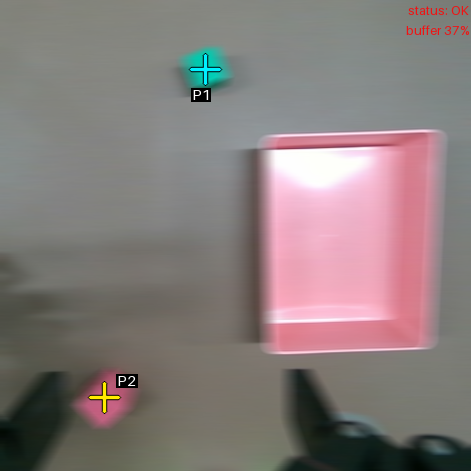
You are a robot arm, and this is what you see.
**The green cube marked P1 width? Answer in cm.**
5.2 cm

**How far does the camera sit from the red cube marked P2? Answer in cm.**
62.1 cm

